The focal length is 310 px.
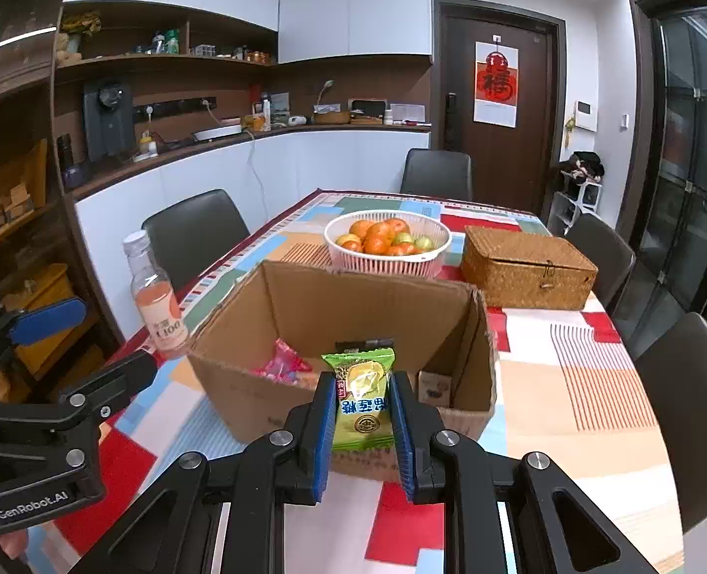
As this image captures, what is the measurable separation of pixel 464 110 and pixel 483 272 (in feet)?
6.599

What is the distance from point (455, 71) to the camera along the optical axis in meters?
1.747

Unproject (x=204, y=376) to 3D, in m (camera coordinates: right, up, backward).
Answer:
(-0.121, -0.071, -0.218)

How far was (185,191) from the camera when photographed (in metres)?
1.077

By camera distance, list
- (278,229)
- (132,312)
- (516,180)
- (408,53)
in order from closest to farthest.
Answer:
1. (278,229)
2. (132,312)
3. (408,53)
4. (516,180)

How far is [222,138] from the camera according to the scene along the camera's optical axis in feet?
4.156

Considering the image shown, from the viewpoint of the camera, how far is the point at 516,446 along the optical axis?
0.891 feet

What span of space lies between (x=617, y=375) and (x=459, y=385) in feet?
1.004

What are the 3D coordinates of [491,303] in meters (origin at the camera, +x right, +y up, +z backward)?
(0.241, -0.027, -0.493)

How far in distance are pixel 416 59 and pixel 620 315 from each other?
2117 mm

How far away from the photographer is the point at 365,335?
33.8 centimetres

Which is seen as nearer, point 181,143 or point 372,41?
point 181,143

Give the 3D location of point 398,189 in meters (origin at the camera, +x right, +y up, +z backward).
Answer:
(0.286, 0.634, -1.893)

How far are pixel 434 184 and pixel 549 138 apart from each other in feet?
3.813

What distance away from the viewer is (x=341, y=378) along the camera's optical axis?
0.109 metres

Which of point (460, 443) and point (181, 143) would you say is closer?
point (460, 443)

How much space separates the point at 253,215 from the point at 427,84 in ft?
4.757

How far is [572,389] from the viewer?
328 millimetres

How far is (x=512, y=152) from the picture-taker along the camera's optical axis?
194.7 cm

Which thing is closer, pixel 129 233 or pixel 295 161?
pixel 129 233

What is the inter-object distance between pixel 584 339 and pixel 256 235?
2.603 feet

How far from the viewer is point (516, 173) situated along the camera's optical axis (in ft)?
6.633

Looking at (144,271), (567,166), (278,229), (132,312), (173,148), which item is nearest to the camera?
(144,271)
